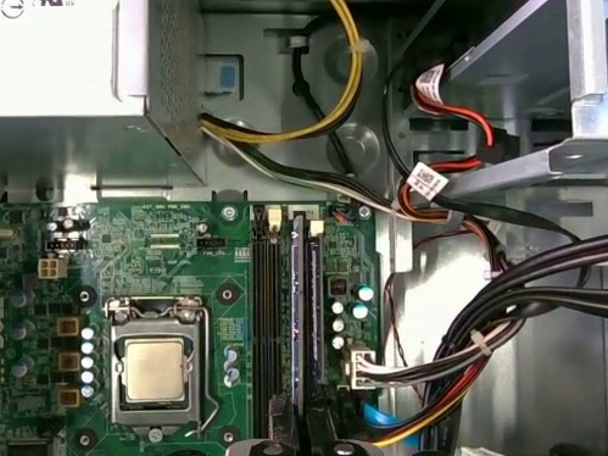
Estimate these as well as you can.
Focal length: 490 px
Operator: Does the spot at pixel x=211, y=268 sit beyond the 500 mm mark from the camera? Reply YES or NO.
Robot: NO
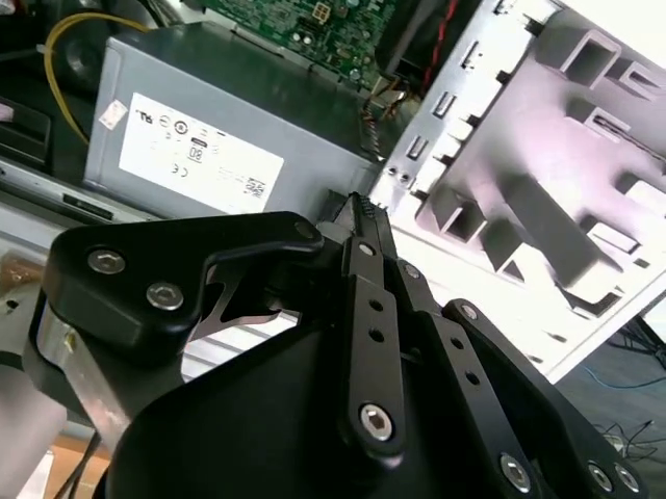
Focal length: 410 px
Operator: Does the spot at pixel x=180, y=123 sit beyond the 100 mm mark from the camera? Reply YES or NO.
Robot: YES
